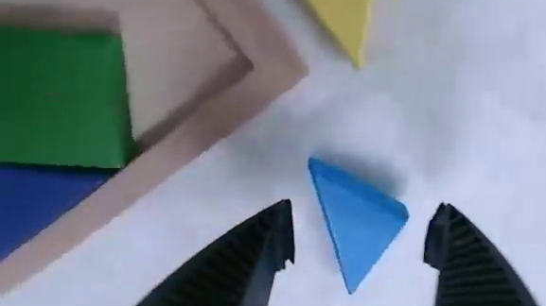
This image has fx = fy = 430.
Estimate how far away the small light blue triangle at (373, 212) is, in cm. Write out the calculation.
Physical size: about 2.4 cm
Opposite edges: (326, 227), (402, 203)
Size in the image = sqrt((402 - 326)^2 + (227 - 203)^2) = 80 px
Depth = focal length * physical size / size in the image = 430 * 2.4 / 80 = 12.9 cm
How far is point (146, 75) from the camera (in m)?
0.115
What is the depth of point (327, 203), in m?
0.125
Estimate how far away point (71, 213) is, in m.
0.123
